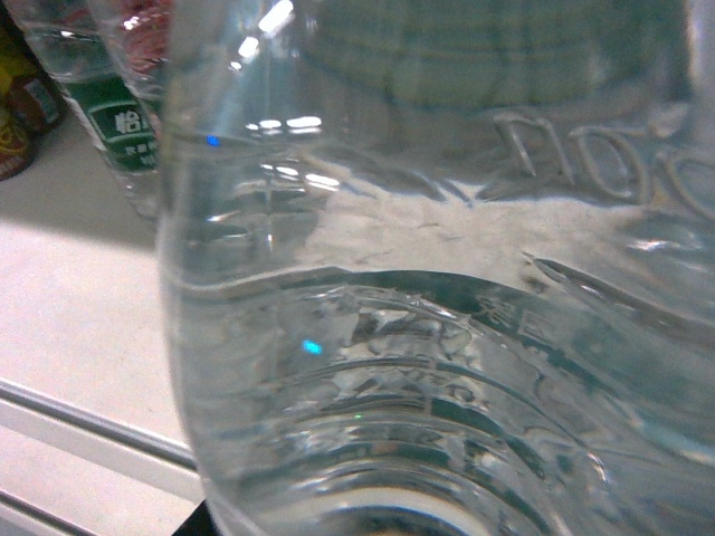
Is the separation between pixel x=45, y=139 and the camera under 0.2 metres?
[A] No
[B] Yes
A
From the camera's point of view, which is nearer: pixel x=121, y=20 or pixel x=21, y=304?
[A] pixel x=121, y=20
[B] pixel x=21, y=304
A
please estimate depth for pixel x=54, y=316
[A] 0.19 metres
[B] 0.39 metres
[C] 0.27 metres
C
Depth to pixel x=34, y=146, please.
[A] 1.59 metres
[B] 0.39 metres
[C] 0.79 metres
B
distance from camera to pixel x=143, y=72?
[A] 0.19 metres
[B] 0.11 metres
A
